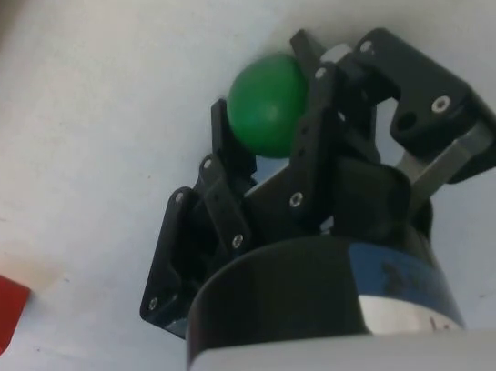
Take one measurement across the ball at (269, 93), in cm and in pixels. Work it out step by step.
Actual size ~ 4.7 cm
Opposite edges: (250, 151), (283, 53)
Size in the image = sqrt((283 - 250)**2 + (151 - 53)**2) = 103 px
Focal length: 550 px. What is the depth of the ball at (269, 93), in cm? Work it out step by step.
Distance = focal length * actual size / size in the image = 550 * 4.7 / 103 = 25.1 cm
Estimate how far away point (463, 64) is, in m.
0.249
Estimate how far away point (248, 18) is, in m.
0.241
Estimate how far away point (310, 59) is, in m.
0.226
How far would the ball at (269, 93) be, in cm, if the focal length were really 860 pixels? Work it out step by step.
Distance = focal length * actual size / size in the image = 860 * 4.7 / 103 = 39.2 cm
